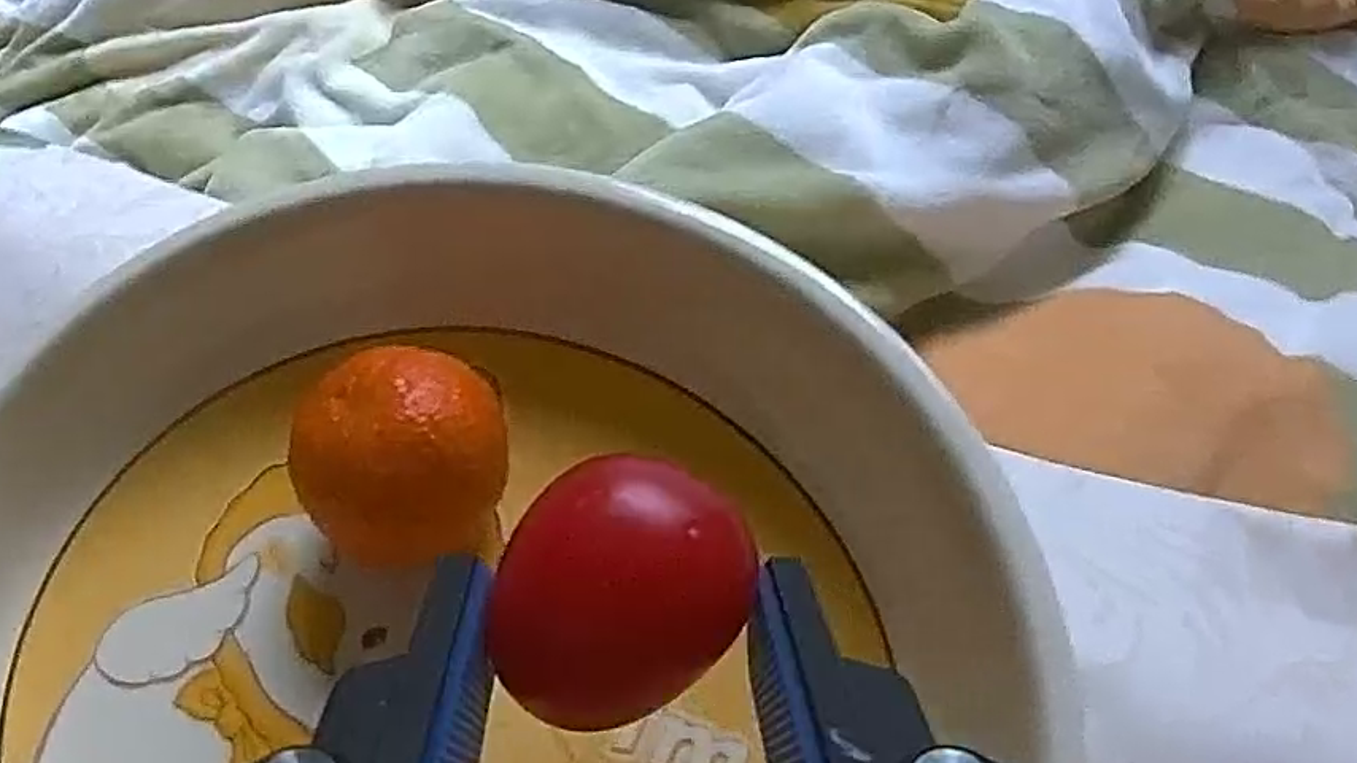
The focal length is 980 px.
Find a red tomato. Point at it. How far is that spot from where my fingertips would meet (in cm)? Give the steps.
Where the fingertips would meet: pixel (621, 612), depth ~ 12.9 cm
Red tomato: pixel (625, 573), depth ~ 10.5 cm
Ahead = object depth - fingertip depth = 10.5 - 12.9 = -2.4 cm
Right of the fingertips ~ 0.0 cm
Down from the fingertips ~ -1.1 cm
Straight-line distance = sqrt(ahead**2 + right**2 + down**2) = sqrt((-2.4)**2 + 0.0**2 + (-1.1)**2) = 2.6 cm
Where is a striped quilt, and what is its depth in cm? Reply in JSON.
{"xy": [1233, 127], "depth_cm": 44.7}
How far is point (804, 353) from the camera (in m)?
0.152
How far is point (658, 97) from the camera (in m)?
0.482
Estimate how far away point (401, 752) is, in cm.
7.9
